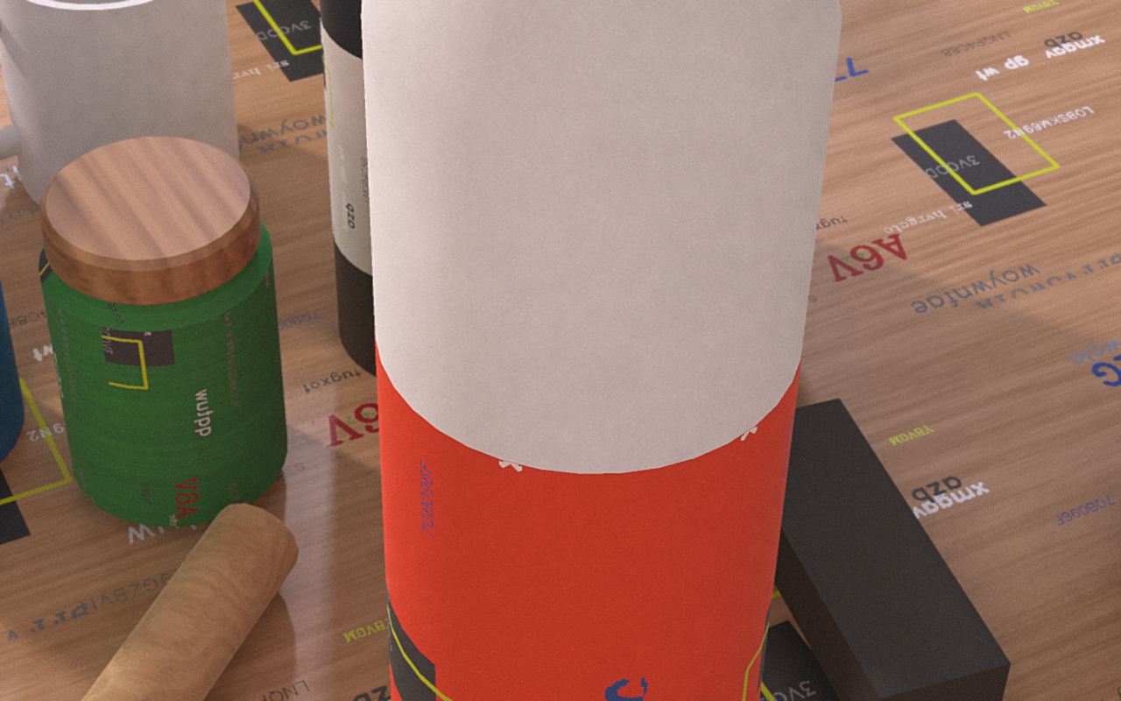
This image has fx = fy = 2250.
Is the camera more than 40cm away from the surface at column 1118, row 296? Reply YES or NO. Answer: YES
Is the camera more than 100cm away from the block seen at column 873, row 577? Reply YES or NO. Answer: NO
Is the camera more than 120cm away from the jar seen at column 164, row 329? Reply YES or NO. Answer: NO
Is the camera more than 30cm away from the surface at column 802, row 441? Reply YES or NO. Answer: YES
